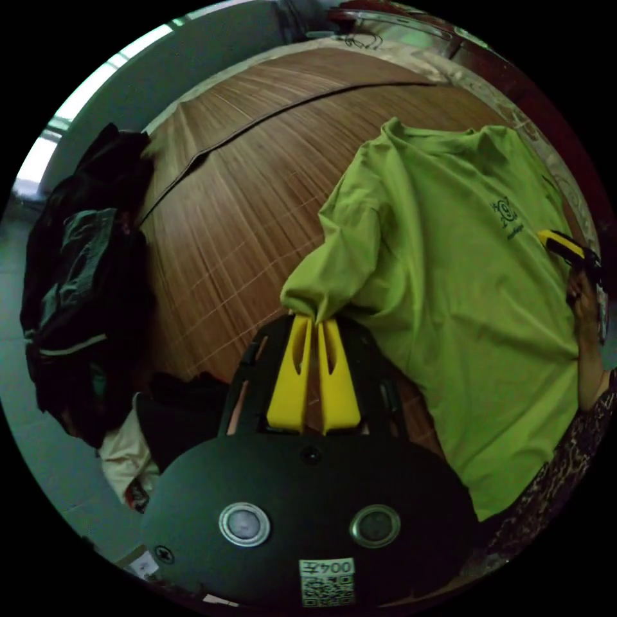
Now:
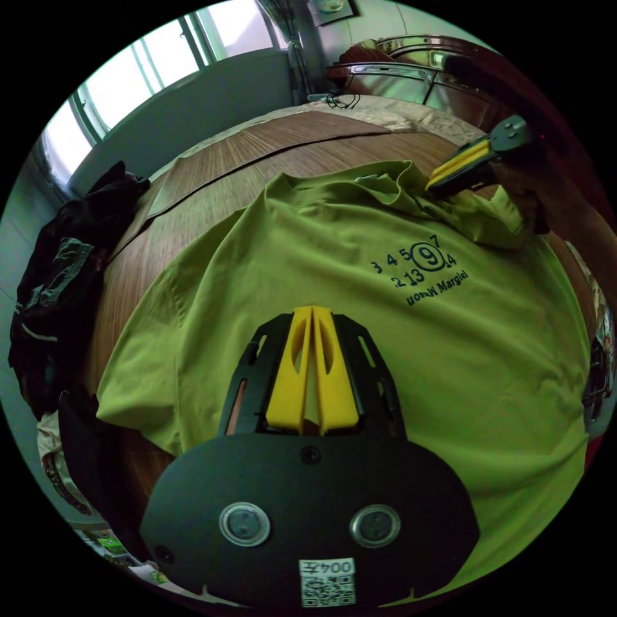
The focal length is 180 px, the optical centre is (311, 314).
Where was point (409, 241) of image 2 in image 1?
[495, 199]
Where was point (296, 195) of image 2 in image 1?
[409, 142]
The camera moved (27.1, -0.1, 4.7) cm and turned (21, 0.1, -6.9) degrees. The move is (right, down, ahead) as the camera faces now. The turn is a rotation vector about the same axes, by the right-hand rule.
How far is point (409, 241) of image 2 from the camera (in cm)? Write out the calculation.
Same point in image 1: (495, 199)
Lens distortion: too large to triangulate
Estimated depth ~ 22.5 cm
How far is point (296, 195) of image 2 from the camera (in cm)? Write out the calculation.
Same point in image 1: (409, 142)
Lens distortion: too large to triangulate
Estimated depth ~ 30.1 cm
